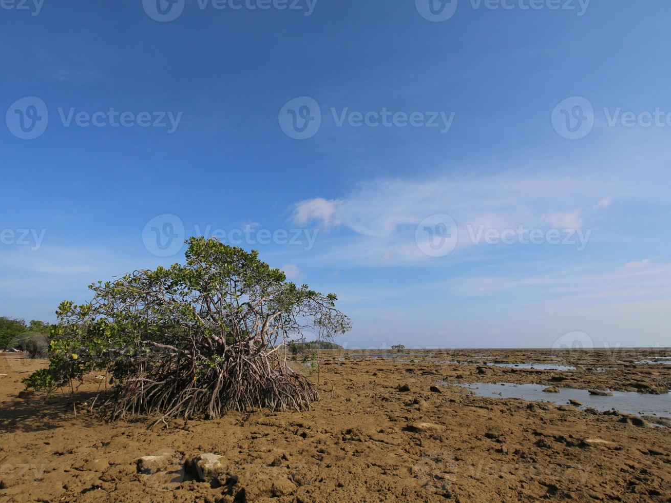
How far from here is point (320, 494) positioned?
15.8ft

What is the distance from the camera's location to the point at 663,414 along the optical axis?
31.9 ft

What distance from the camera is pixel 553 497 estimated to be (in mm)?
4866

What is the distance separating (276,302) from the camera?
34.2ft

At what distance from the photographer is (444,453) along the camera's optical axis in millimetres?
6400

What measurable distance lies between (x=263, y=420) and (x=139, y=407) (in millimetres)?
2954

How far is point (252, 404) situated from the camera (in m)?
9.28

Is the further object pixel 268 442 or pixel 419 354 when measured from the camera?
pixel 419 354

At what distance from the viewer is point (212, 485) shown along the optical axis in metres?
5.23

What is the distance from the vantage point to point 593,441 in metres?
7.06

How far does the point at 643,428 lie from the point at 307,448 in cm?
776

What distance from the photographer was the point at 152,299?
873 centimetres

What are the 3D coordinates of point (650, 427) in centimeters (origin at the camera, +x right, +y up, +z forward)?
(724, -408, 833)

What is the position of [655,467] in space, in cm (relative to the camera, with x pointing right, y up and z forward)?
(519, -352, 588)

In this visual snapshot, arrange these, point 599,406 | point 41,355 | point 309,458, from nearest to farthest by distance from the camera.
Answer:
1. point 309,458
2. point 599,406
3. point 41,355

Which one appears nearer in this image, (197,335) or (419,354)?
(197,335)

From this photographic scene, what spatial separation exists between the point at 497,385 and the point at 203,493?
13.4 metres

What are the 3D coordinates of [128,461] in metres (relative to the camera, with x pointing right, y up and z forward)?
(-3.44, -3.50, 6.01)

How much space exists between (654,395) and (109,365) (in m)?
17.0

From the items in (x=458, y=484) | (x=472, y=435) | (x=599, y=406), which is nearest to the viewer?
(x=458, y=484)

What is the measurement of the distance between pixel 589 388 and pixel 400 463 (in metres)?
12.1

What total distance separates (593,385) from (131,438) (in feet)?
54.2

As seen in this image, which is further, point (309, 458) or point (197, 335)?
point (197, 335)
